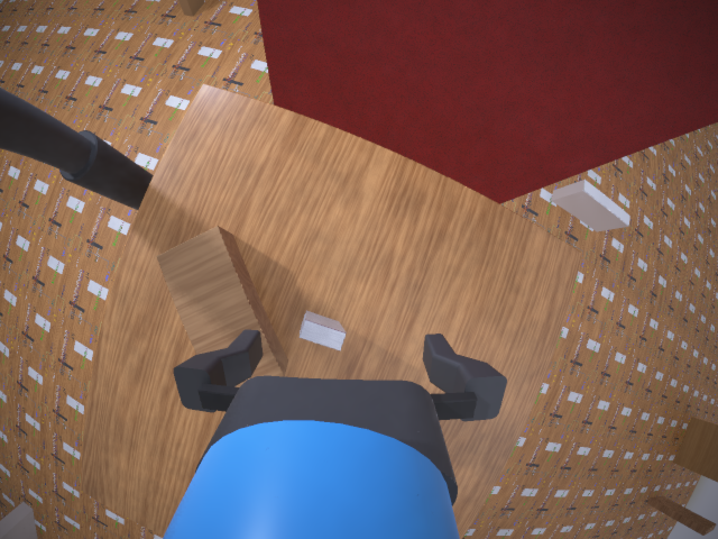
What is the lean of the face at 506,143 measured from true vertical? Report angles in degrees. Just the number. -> 0
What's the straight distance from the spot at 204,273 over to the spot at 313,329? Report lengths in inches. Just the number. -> 6
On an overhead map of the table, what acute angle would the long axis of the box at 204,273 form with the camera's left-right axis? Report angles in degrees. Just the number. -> 66
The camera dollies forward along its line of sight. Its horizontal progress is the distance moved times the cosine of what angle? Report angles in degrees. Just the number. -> 82
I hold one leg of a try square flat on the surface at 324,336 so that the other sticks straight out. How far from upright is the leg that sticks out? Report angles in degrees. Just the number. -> 0
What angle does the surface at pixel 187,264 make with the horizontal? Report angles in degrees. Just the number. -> 0
